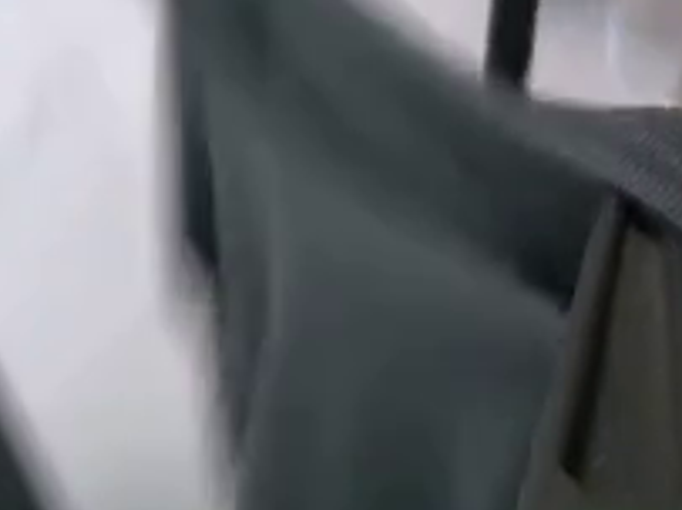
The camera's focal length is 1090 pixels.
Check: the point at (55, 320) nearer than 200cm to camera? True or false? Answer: true
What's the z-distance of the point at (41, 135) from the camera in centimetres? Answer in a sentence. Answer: It's 168cm away.
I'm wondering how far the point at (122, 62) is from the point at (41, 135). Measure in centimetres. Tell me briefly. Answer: Roughly 19cm.
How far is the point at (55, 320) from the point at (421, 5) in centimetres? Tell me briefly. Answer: Somewhere around 87cm.
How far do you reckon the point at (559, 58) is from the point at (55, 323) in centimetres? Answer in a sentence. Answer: The distance is about 93cm.
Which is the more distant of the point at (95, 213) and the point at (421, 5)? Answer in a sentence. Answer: It would be the point at (421, 5).
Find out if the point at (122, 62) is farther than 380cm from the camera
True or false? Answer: false
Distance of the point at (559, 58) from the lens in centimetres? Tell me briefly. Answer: Maybe 186cm.
